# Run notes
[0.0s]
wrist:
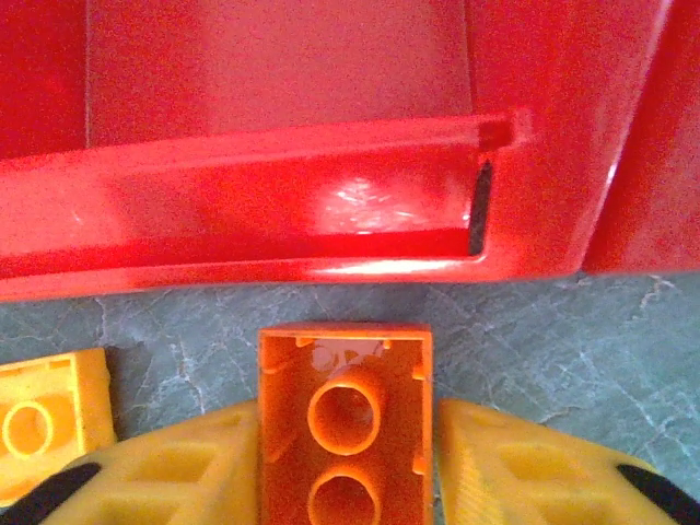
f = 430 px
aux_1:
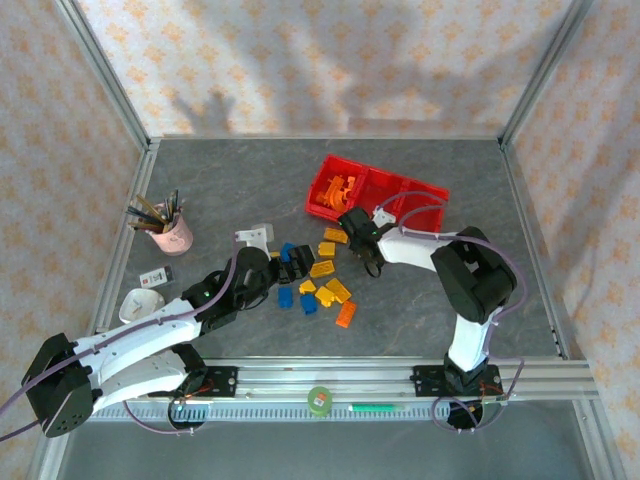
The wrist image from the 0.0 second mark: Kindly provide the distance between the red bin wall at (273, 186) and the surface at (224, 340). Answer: Around 5.8 centimetres, point to point.
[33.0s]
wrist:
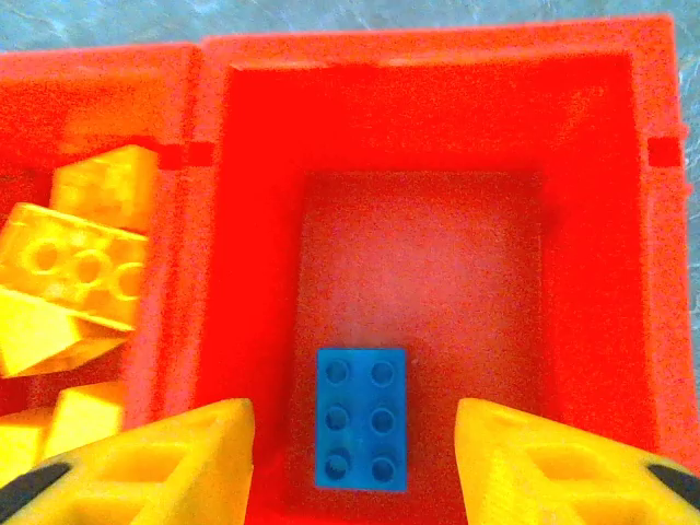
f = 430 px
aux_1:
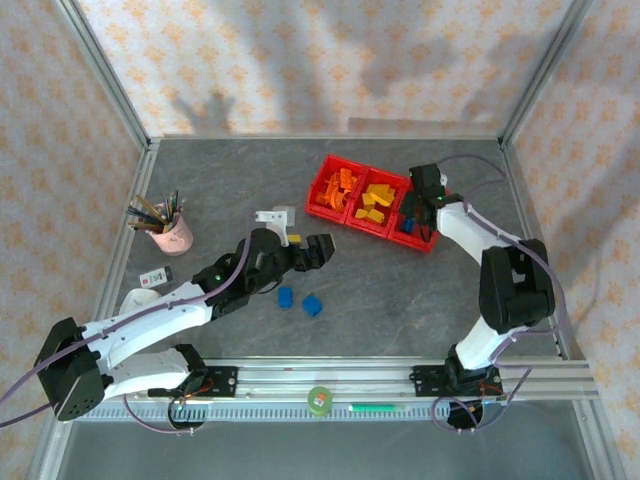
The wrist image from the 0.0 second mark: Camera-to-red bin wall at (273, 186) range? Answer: The camera is 6.0 centimetres from the red bin wall at (273, 186).
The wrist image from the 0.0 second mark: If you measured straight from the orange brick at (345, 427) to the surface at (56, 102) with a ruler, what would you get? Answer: Just about 10.2 centimetres.
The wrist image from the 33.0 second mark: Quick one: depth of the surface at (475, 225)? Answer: It's about 17.3 centimetres away.
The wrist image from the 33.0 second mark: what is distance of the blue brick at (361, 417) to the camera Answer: The blue brick at (361, 417) sits about 14.6 centimetres away.
